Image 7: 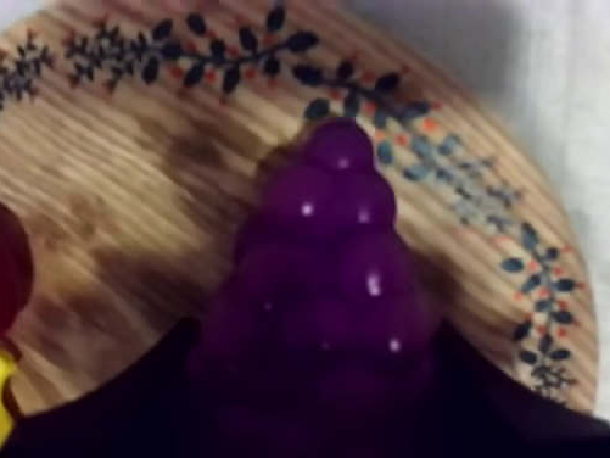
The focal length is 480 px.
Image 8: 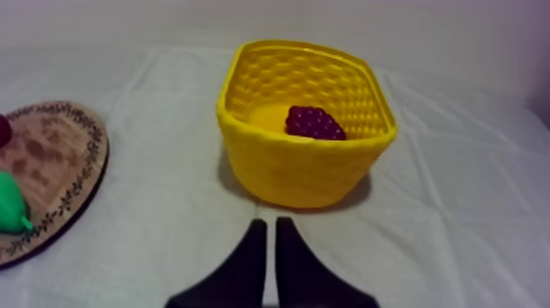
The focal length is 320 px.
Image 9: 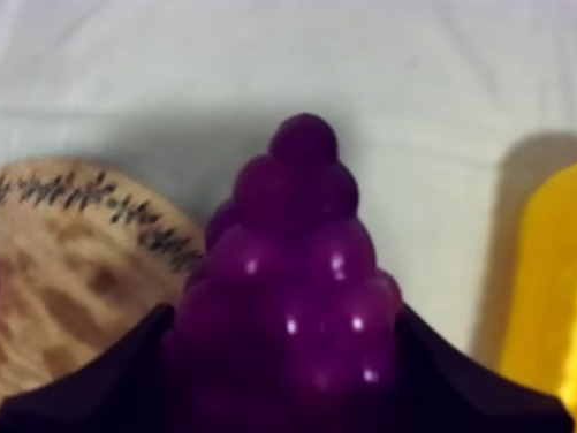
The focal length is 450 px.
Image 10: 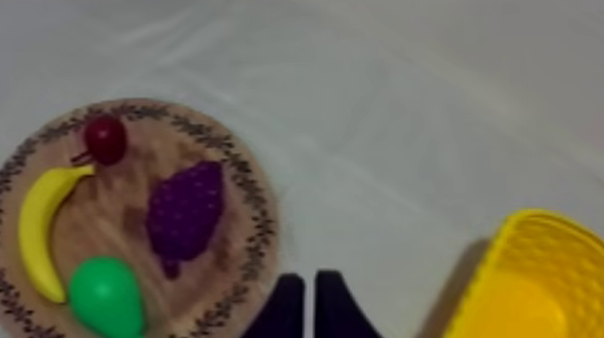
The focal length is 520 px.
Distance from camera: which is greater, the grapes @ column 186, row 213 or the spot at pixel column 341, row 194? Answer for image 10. The spot at pixel column 341, row 194.
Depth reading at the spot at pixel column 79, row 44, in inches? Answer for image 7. 4.9 inches.
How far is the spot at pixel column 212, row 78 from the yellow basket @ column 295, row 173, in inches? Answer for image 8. 12.0 inches.
